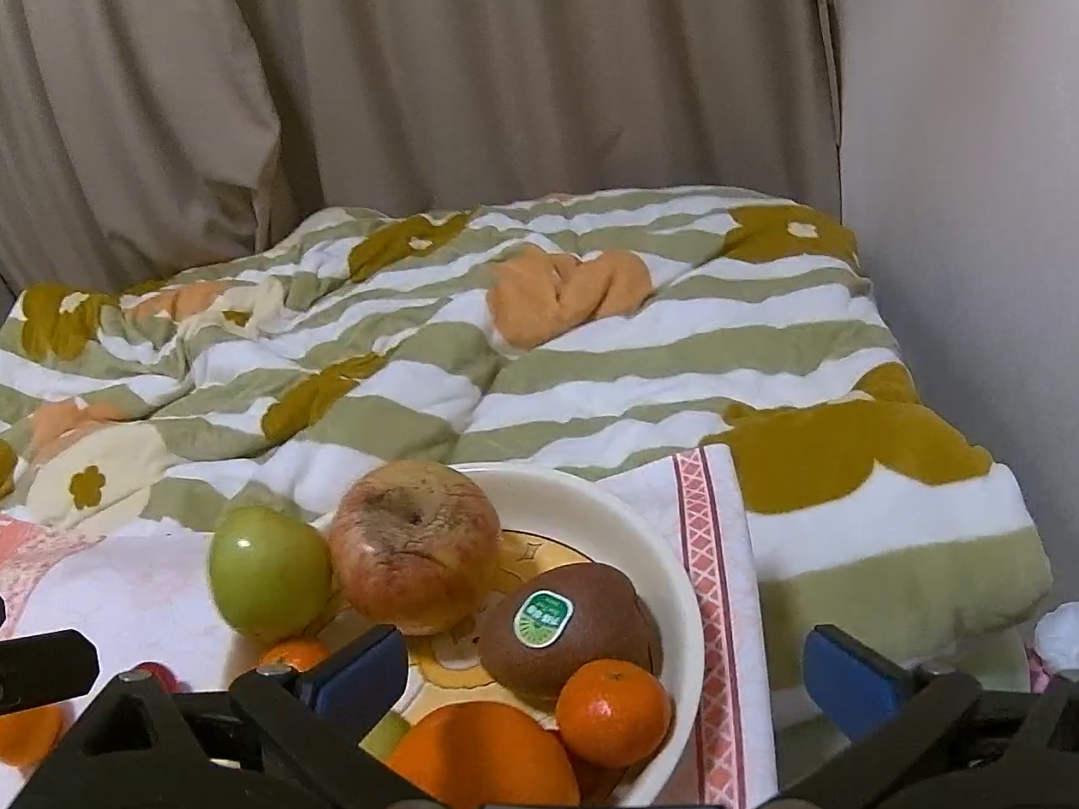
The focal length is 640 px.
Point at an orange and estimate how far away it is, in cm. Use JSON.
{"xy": [613, 712], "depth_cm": 18.5}
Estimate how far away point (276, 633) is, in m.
0.23
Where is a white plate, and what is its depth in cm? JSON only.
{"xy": [556, 520], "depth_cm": 28.9}
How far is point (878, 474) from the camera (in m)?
0.41
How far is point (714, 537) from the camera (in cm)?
29.3
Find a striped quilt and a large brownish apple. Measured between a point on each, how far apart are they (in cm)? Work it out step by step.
Striped quilt: pixel (271, 377), depth ≈ 78.9 cm
Large brownish apple: pixel (413, 531), depth ≈ 23.3 cm
Offset in the image plane ≈ 41.3 cm
Depth offset = 78.9 - 23.3 = 55.6 cm
Total distance = sqrt(offset in the image plane^2 + depth offset^2) = sqrt(41.3^2 + 55.6^2) = 69.3 cm
